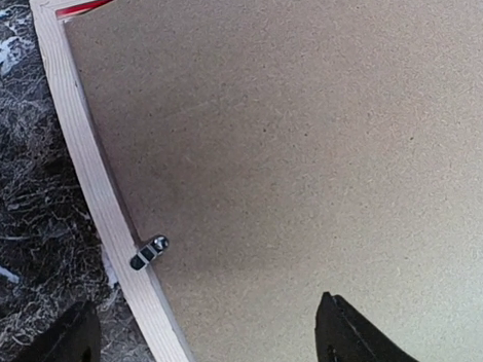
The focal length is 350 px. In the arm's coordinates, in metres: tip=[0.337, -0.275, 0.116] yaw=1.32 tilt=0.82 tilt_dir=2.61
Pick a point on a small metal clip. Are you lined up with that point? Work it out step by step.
Small metal clip: pixel (155, 246)
Where the gripper would land, going straight down: (161, 292)
Error right in the picture ≈ -0.003 m
Error up in the picture ≈ 0.025 m
Picture right, in the arm's axes = (cos(yaw), sin(yaw)) = (cos(1.32), sin(1.32)) = (0.248, 0.969)
Picture up, in the arm's axes = (-sin(yaw), cos(yaw)) = (-0.969, 0.248)
Move = error right × picture right + error up × picture up = -0.003 × (0.248, 0.969) + 0.025 × (-0.969, 0.248) = (-0.025, 0.003) m
Goal = tip + move = (0.337, -0.275) + (-0.025, 0.003) = (0.312, -0.272) m
Length of the move = √((-0.025)² + 0.003²) = 0.025 m
Lined up (within 0.02 m)? 0.025 ≥ 0.02, so no
